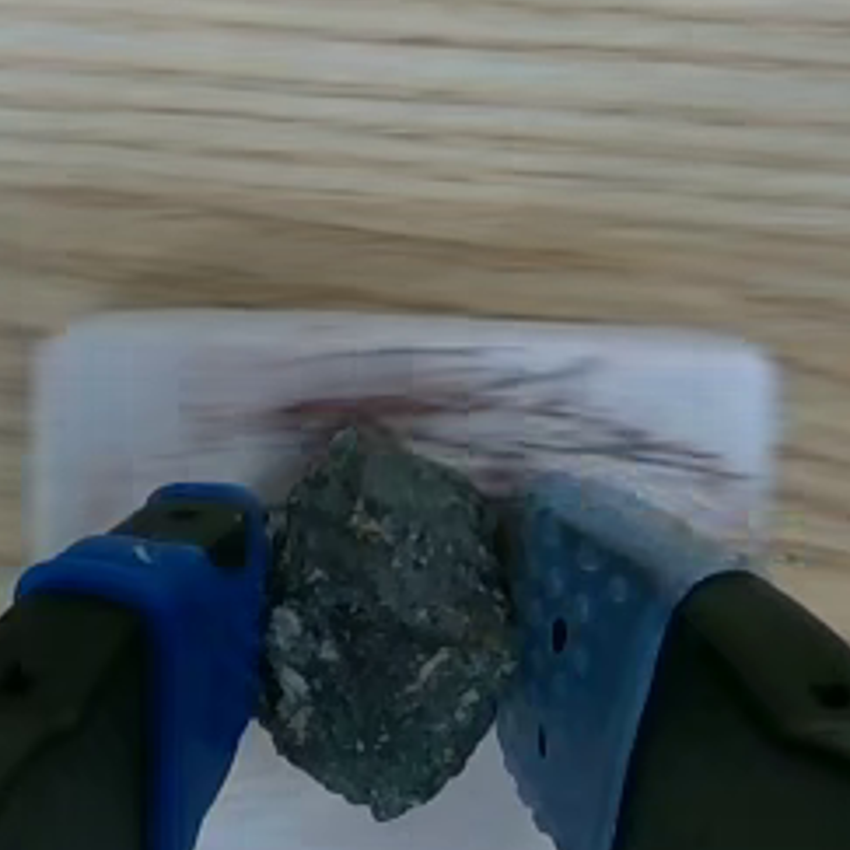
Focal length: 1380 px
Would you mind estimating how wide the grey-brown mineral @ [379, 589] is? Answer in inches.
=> About 0.9 inches
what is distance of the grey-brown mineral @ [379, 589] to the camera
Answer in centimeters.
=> About 12.9 centimeters
